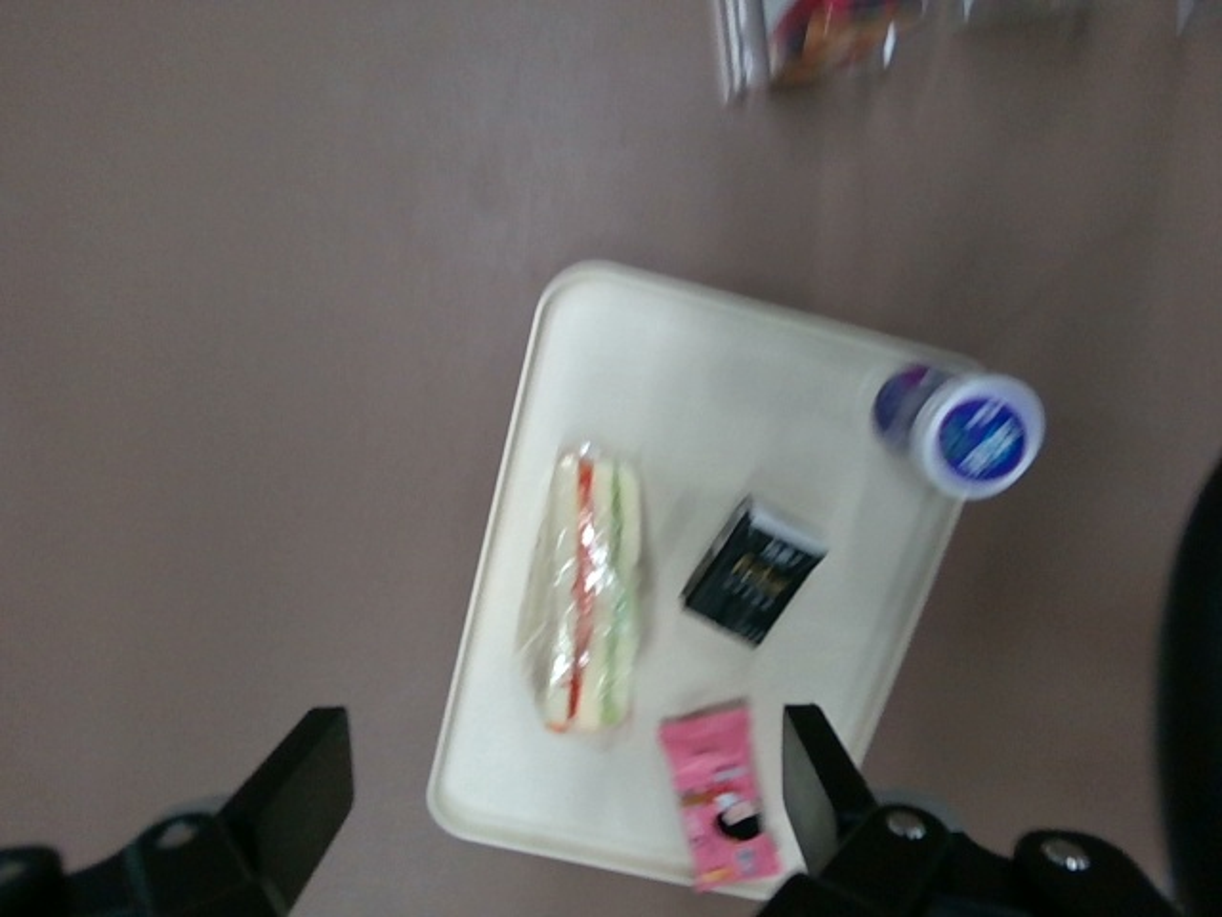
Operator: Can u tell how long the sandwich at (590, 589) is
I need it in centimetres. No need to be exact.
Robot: Approximately 17 cm.
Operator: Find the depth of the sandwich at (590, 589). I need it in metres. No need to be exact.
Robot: Approximately 0.43 m.
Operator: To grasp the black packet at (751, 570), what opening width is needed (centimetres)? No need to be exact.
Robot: Approximately 5 cm.
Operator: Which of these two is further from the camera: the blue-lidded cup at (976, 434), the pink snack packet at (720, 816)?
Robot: The pink snack packet.
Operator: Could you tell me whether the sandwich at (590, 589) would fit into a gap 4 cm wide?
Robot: No.
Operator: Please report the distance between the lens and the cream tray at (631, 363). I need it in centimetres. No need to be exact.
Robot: Approximately 42 cm.
